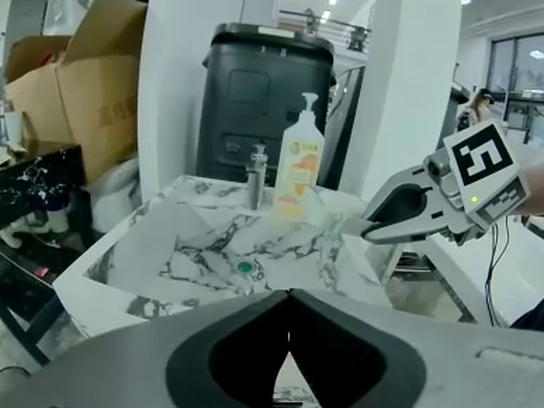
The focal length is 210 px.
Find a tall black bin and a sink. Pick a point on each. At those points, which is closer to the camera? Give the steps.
Tall black bin: pixel (262, 102), depth ≈ 80.9 cm
Sink: pixel (191, 251), depth ≈ 53.5 cm
Comparison: 53.5 < 80.9
Answer: sink
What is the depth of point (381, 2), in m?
0.56
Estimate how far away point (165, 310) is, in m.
0.20
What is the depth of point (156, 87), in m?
0.71
